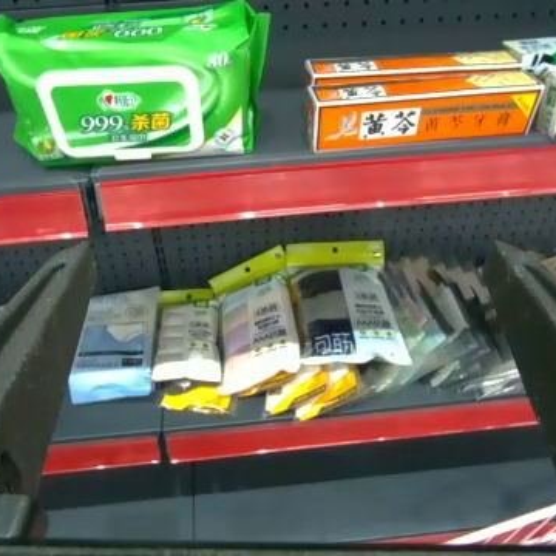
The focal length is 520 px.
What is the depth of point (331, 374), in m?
0.690
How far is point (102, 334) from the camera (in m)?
0.784
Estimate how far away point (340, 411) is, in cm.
70.4
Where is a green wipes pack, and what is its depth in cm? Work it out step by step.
Position in the image: (135, 82)
Edges: (9, 92), (260, 75)
Apparent span = sqrt((260 - 9)^2 + (92 - 75)^2) = 252 px
Physical span ≈ 18.3 cm
Depth = focal length * physical span / apparent span = 520 * 18.3 / 252 = 37.8 cm
